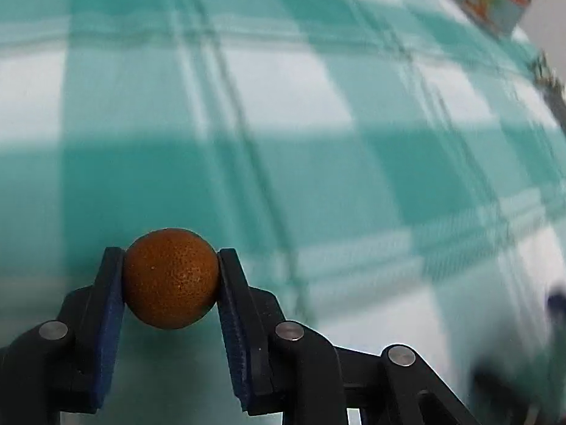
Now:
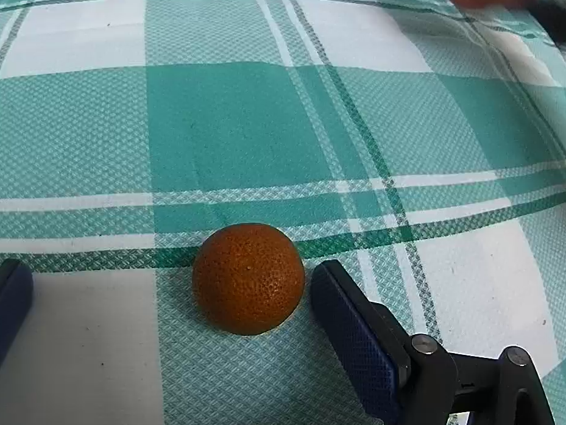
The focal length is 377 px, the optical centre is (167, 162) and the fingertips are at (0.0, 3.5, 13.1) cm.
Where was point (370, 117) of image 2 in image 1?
[280, 188]
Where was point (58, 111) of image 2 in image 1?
out of view
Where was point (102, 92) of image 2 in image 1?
[19, 173]
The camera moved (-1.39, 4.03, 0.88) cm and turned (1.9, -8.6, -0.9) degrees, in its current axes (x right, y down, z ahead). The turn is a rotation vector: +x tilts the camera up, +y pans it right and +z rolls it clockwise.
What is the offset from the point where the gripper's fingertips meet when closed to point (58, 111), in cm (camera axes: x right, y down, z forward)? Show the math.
Match in image 1: out of view, so can't triangulate
Depth ≈ 16.0 cm
Right of the camera ≈ -4.8 cm
Down from the camera ≈ -2.2 cm
Offset = (right, down, depth) - fingertips = (-4.8, -2.2, 16.0) - (0.0, 3.5, 13.1) = (-4.8, -5.7, 2.9) cm
Between the fingers? no
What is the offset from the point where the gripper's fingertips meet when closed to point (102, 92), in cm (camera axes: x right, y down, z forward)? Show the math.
Match in image 1: (19, 173)
Lens distortion: small
Corrected for the turn = (19, 173) rotated by (-1.9, 8.6, 0.9) degrees = (81, 183)
Disparity in y = 183 - 92 = 91 px
Pixels from centre = 183 - 162 = 21 px
Depth = (focal length * move down - pixels from centre * move ahead) / disparity = (377 * 4.03 - 21 * 0.88) / 91 = (1519.31 - 18.48) / 91 = 1500.83 / 91 = 16.5 cm
Right of the camera = (x - centre x) * depth / focal length = (102 - 167) * 16.5 / 377 = -2.8 cm
Down from the camera = (y - centre y) * depth / focal length = (92 - 162) * 16.5 / 377 = -3.1 cm
Offset = (right, down, depth) - fingertips = (-2.8, -3.1, 16.5) - (0.0, 3.5, 13.1) = (-2.8, -6.6, 3.4) cm
Between the fingers? no
